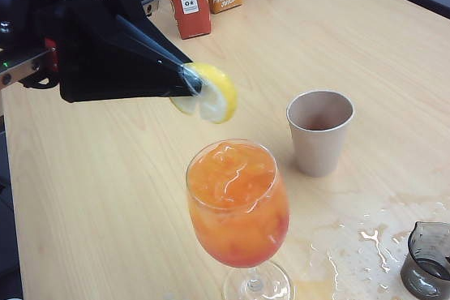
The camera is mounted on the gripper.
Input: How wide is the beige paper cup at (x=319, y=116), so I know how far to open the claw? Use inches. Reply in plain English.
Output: The true width of the beige paper cup at (x=319, y=116) is 2.7 in.
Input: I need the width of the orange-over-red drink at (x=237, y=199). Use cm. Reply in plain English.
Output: The span of the orange-over-red drink at (x=237, y=199) from edge to edge is 6.9 cm.
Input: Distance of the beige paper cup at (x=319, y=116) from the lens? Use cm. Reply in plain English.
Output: From where the picture was taken, the beige paper cup at (x=319, y=116) is about 47.5 cm away.
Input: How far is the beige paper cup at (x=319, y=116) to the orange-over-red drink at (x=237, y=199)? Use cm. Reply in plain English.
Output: Between the beige paper cup at (x=319, y=116) and the orange-over-red drink at (x=237, y=199), the distance is 27.6 cm.
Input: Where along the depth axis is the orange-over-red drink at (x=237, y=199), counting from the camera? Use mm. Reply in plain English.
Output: In this image, the depth of the orange-over-red drink at (x=237, y=199) is roughly 243 mm.
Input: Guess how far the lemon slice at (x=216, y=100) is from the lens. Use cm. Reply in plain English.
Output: The z-distance from the camera to the lemon slice at (x=216, y=100) is 22.8 cm.
